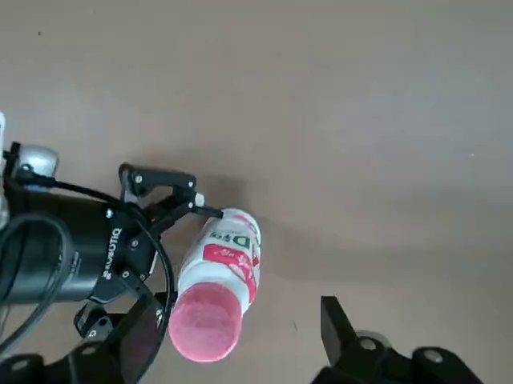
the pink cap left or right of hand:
left
